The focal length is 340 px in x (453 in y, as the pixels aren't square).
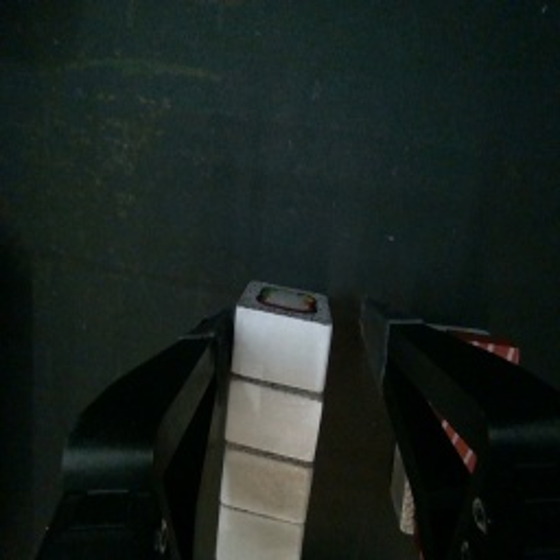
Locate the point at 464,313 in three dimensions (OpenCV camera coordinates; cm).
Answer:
(8.4, 1.2, 15.7)

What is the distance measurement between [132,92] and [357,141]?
0.104m

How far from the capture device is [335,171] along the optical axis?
6.05 inches

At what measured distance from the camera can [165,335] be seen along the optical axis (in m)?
0.174

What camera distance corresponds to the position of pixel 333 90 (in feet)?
0.488

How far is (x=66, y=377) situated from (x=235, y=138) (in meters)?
0.131

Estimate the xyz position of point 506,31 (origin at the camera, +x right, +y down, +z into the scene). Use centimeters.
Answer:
(9.2, -7.5, 13.9)

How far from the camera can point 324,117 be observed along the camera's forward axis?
15.1 cm

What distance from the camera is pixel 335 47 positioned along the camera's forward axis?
0.146 metres

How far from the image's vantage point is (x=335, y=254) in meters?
0.159

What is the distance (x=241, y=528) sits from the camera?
13.0 cm

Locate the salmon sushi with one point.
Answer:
(274, 416)

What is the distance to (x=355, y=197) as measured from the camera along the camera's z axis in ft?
0.506

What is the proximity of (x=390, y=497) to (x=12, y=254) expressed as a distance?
0.705 feet

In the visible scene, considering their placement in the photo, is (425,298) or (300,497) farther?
(425,298)

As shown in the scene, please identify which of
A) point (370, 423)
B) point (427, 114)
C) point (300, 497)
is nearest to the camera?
point (300, 497)

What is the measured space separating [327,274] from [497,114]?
88 mm

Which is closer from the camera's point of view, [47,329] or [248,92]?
[248,92]
